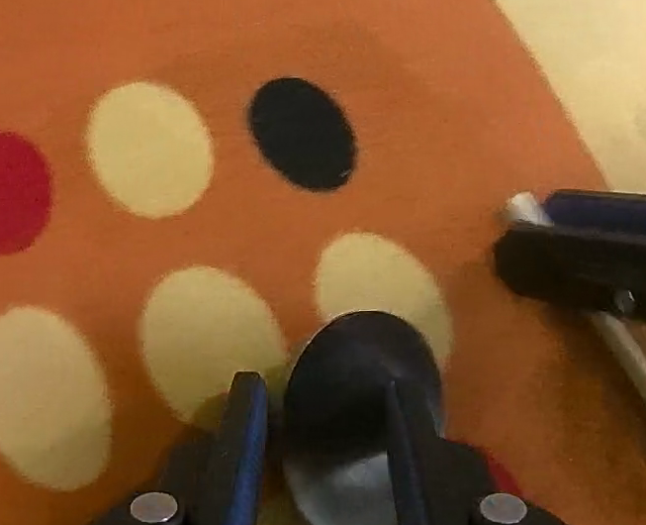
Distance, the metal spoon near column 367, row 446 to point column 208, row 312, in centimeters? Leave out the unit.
4.6
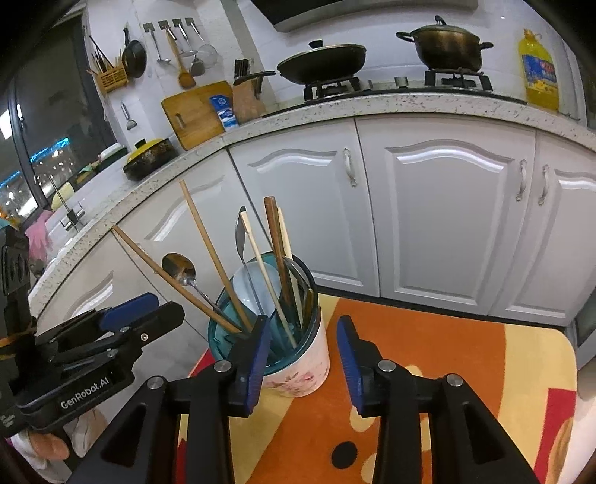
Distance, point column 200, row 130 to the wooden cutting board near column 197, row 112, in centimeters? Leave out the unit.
9.5
